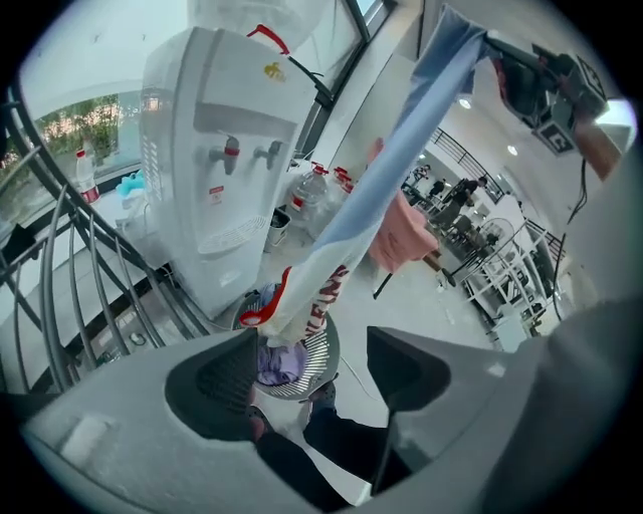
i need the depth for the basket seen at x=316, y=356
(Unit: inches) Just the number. 19.7
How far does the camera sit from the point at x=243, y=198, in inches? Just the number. 13.8
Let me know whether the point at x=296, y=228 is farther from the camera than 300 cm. no
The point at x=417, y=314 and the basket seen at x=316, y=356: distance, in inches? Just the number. 45.6
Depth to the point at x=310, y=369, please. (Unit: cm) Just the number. 46.8
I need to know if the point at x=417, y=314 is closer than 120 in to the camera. yes
